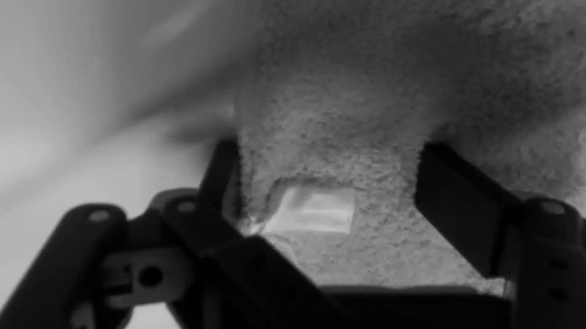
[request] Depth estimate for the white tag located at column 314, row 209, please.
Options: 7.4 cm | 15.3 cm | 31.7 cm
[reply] 15.3 cm
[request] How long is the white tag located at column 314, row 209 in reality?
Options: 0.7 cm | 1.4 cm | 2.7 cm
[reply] 2.7 cm
